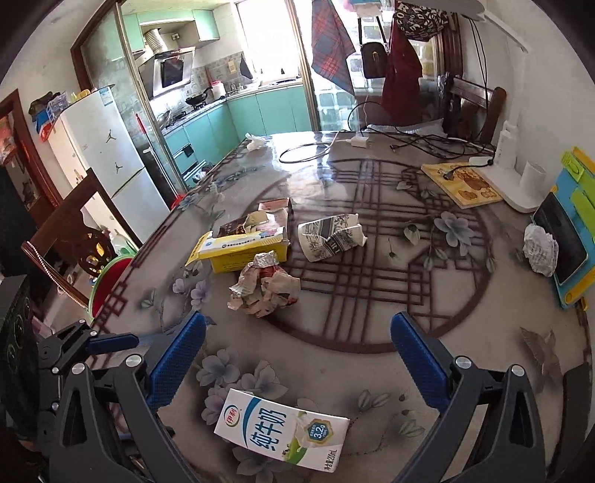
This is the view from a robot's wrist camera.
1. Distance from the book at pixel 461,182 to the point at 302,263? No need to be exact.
roughly 37 centimetres
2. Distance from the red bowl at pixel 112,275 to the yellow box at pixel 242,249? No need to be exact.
roughly 61 centimetres
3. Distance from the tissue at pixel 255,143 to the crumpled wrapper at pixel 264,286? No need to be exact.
roughly 55 centimetres
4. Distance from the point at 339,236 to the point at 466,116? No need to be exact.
roughly 84 centimetres
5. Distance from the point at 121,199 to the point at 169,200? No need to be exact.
roughly 54 centimetres
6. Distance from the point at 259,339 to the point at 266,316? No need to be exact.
roughly 3 centimetres
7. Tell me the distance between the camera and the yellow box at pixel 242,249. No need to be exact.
roughly 28 centimetres
